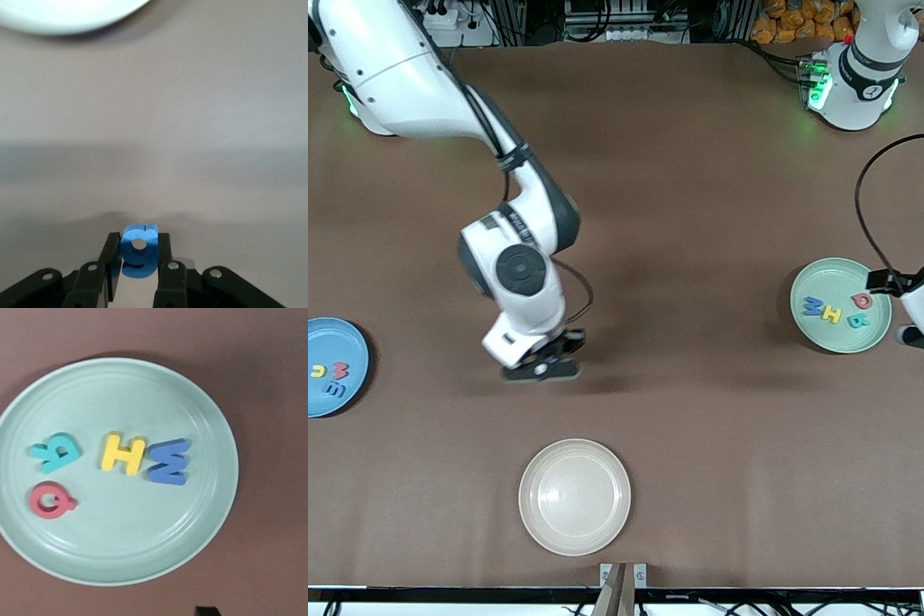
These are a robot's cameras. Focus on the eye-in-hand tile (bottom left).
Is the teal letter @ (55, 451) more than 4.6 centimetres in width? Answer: No
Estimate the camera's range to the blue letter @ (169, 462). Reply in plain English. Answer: It's roughly 36.6 centimetres from the lens.
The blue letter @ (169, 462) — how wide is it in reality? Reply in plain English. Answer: The blue letter @ (169, 462): about 3.1 centimetres.
